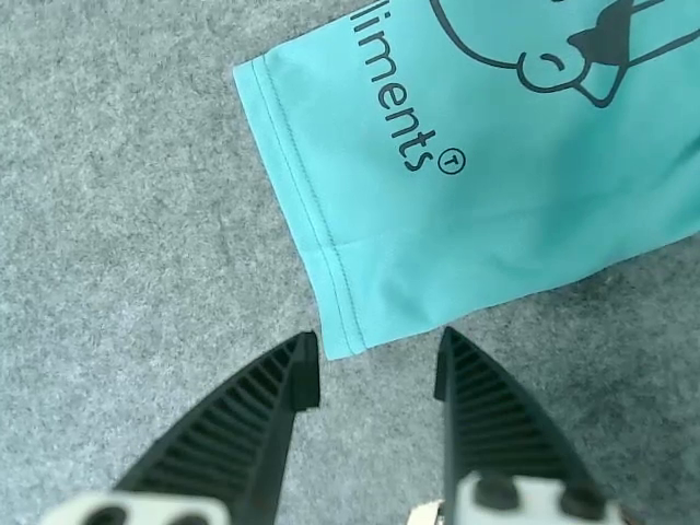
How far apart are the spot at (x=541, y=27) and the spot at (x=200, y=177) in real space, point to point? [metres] 0.160
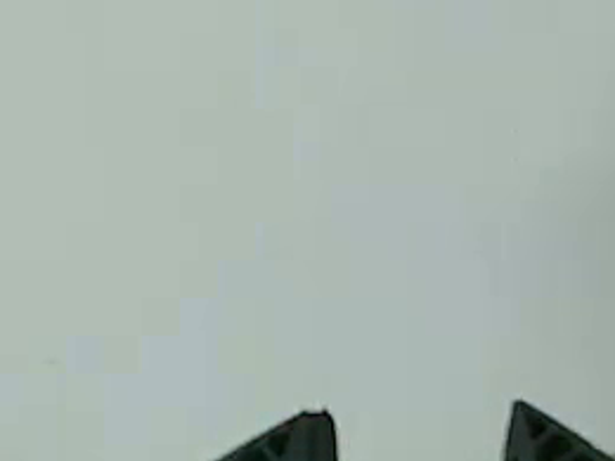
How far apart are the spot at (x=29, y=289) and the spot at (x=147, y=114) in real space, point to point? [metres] 0.093
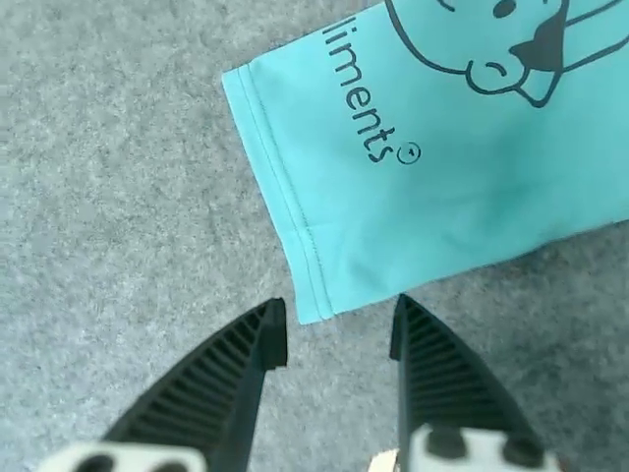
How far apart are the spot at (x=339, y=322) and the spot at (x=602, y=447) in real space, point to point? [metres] 0.151
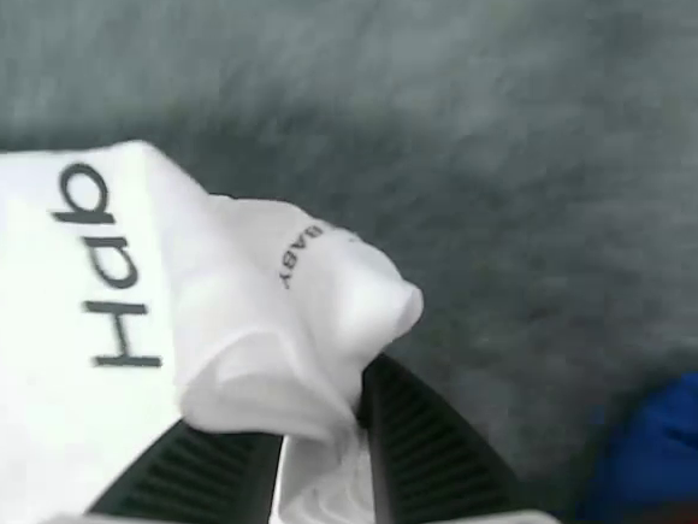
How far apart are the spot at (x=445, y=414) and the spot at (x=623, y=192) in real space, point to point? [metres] 0.123
